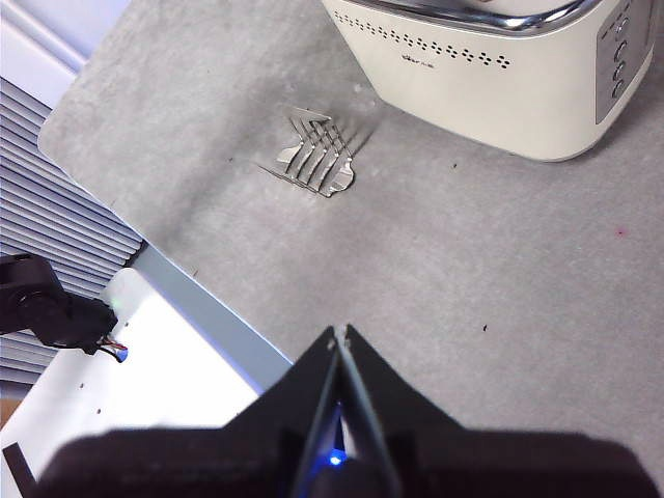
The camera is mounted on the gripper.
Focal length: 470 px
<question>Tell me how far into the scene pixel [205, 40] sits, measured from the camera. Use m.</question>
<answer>Approximately 0.726 m.</answer>
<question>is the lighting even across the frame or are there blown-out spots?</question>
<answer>It's uneven, with a blown-out white area at the lower left.</answer>
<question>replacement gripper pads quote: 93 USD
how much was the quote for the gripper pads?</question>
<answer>The quote was 93 USD.</answer>
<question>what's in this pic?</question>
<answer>A wrist or gripper camera view of a grey surface with a cream toaster at the top, a bent metal piece with fork-like prongs near it, and dark gripper fingers at the bottom.</answer>
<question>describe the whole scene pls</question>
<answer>A mottled grey surface fills most of the view, with a cream appliance with a shiny metal rim and a column of buttons at the top right, and a silver pronged metal object lying near it. Past the surface's edge on the left there are ribbed grey slats, a bright white area and a black device with some wires. Dark gripper fingers come in from the bottom, with a blue light glowing between them.</answer>
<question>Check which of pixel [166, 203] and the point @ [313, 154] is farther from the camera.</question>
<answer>Pixel [166, 203].</answer>
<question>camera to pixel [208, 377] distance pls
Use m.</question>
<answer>It's about 0.514 m away.</answer>
